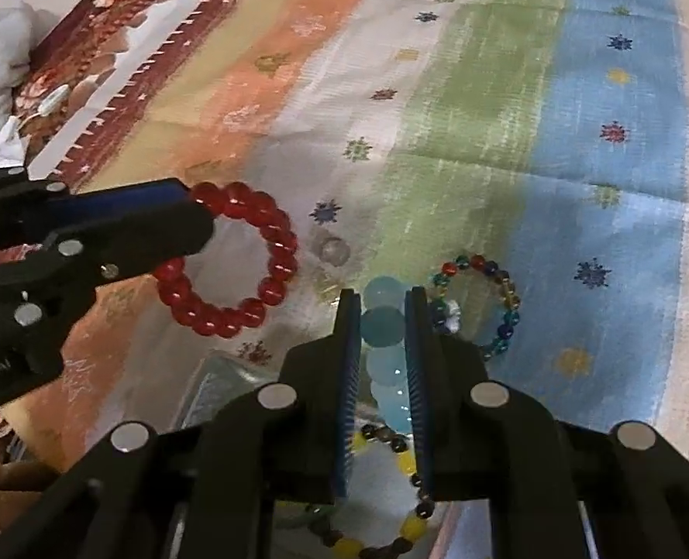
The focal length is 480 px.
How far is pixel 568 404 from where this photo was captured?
0.24 metres

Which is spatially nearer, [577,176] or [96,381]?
[577,176]

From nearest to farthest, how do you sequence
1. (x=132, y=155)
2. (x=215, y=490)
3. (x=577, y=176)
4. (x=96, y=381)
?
(x=215, y=490), (x=577, y=176), (x=96, y=381), (x=132, y=155)

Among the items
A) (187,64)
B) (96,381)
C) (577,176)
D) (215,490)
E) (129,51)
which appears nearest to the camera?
(215,490)

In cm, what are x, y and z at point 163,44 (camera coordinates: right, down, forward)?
(-24.6, -29.6, 53.8)

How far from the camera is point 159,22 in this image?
0.57 m

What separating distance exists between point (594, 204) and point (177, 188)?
0.861 ft

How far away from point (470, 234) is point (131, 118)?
1.300 ft

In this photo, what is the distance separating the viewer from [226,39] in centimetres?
49.5

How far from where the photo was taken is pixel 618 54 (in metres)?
0.33

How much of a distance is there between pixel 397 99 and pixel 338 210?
114 mm

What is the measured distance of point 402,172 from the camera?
1.129ft

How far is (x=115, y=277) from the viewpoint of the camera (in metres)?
0.13

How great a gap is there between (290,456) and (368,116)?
1.127 ft

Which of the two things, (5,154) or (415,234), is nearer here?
(415,234)

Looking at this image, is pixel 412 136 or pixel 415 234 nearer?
pixel 415 234

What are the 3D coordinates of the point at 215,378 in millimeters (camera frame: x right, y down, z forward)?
(-71, 56, 252)

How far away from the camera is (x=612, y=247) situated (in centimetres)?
27.2

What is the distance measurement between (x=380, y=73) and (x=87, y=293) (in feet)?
1.16

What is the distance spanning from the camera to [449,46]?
1.279 ft

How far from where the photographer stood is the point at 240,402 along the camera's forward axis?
84 mm

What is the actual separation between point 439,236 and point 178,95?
336mm

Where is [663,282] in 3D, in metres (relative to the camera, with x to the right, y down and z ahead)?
(0.198, 0.010, 0.251)
